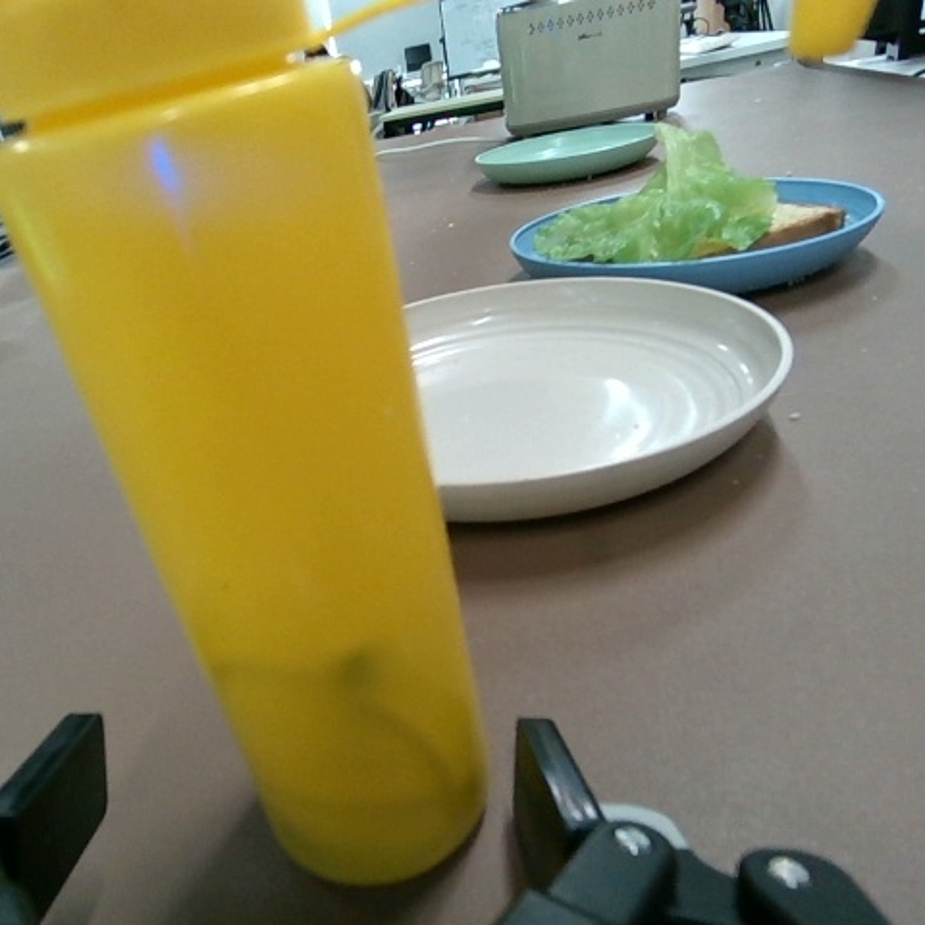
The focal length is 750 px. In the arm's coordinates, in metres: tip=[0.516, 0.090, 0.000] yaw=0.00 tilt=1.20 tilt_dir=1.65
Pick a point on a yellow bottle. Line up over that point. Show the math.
Yellow bottle: pixel (187, 191)
Going straight down, the gripper lands at: (324, 761)
Offset right in the image ≈ 0.017 m (as if seen from straight overhead; perspective puts the point's pixel left of the landing spot)
Offset up in the image ≈ -0.037 m (as if seen from straight overhead; perspective puts the point's pixel above the landing spot)
Image right, in the arm's axes = (cos(yaw), sin(yaw)) = (cos(0.00), sin(0.00)) = (1.000, 0.000)
Image up, in the arm's axes = (-sin(yaw), cos(yaw)) = (0.000, 1.000)
Move = offset right · image right + offset up · image up = 0.017 · (1.000, 0.000) + (-0.037) · (0.000, 1.000) = (0.017, -0.037) m
Target = tip + move = (0.516, 0.090) + (0.017, -0.037) = (0.533, 0.053) m
Length of the move = √(0.017² + (-0.037)²) = 0.041 m
Lined up before moving (within 0.02 m)? 0.041 ≥ 0.02, so no
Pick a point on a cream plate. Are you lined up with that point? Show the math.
Cream plate: pixel (577, 394)
Going straight down, the gripper lands at: (324, 761)
Offset right in the image ≈ 0.097 m
Offset up in the image ≈ 0.155 m
Image right, in the arm's axes = (cos(yaw), sin(yaw)) = (cos(0.00), sin(0.00)) = (1.000, 0.000)
Image up, in the arm's axes = (-sin(yaw), cos(yaw)) = (0.000, 1.000)
Move = offset right · image right + offset up · image up = 0.097 · (1.000, 0.000) + 0.155 · (0.000, 1.000) = (0.097, 0.155) m
Target = tip + move = (0.516, 0.090) + (0.097, 0.155) = (0.613, 0.245) m
Length of the move = √(0.097² + 0.155²) = 0.183 m
Lined up (within 0.02 m)? 0.183 ≥ 0.02, so no
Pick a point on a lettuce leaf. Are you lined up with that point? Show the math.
Lettuce leaf: pixel (696, 211)
Going straight down, the gripper lands at: (324, 761)
Offset right in the image ≈ 0.194 m
Offset up in the image ≈ 0.282 m
Image right, in the arm's axes = (cos(yaw), sin(yaw)) = (cos(0.00), sin(0.00)) = (1.000, 0.000)
Image up, in the arm's axes = (-sin(yaw), cos(yaw)) = (0.000, 1.000)
Move = offset right · image right + offset up · image up = 0.194 · (1.000, 0.000) + 0.282 · (0.000, 1.000) = (0.194, 0.282) m
Target = tip + move = (0.516, 0.090) + (0.194, 0.282) = (0.710, 0.372) m
Length of the move = √(0.194² + 0.282²) = 0.342 m
Lined up (within 0.02 m)? 0.342 ≥ 0.02, so no
